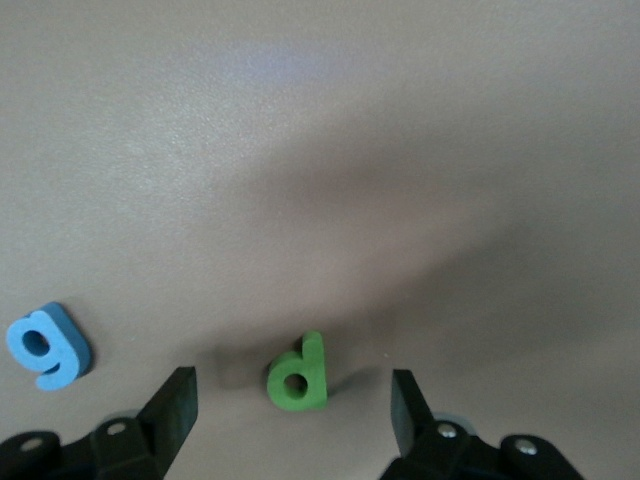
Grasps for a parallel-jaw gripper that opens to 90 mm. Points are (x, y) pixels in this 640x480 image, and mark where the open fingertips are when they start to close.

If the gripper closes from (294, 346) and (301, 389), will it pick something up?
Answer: No

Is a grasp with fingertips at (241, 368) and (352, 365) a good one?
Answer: Yes

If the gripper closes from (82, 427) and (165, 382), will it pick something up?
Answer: No

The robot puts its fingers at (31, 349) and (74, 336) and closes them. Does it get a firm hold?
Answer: No

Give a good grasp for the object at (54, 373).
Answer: [[9, 366], [100, 324]]

